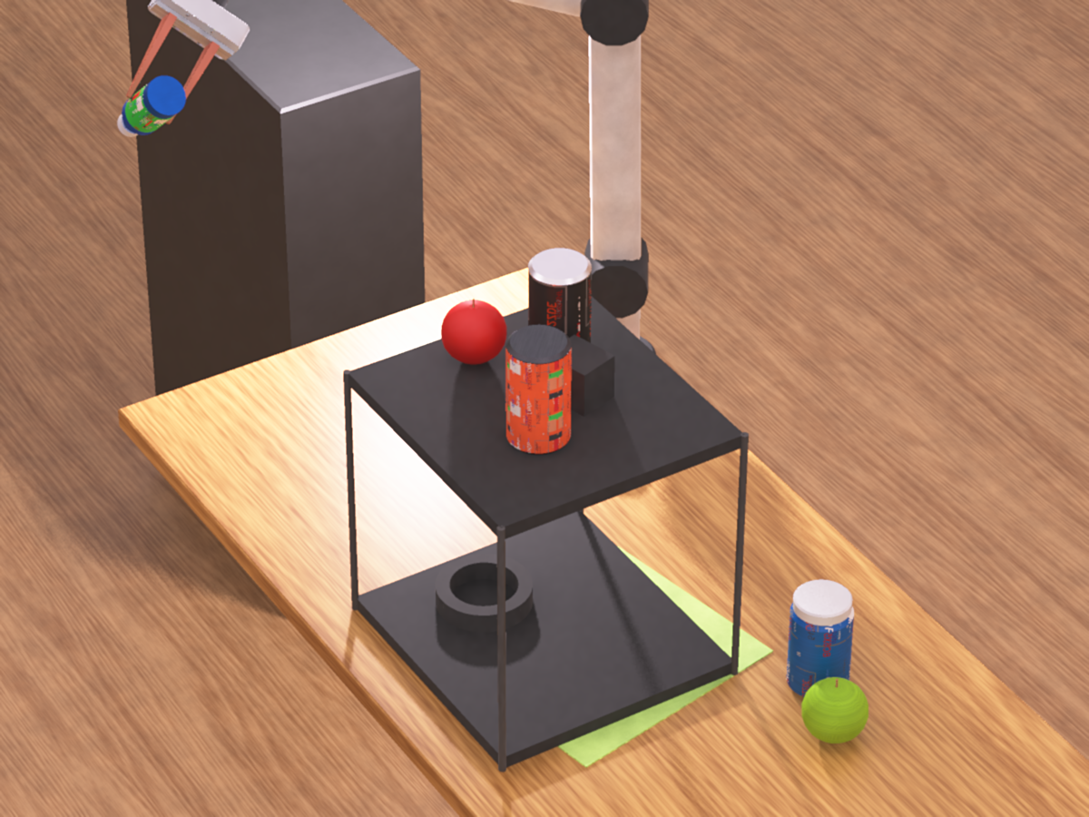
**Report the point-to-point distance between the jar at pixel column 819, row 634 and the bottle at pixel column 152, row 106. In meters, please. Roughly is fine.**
Just about 1.0 m.

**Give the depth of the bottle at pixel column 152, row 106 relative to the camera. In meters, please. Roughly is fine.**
Looks like 4.2 m.

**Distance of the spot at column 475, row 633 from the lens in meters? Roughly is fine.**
Roughly 4.0 m from the viewpoint.

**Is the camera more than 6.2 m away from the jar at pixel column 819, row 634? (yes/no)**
no

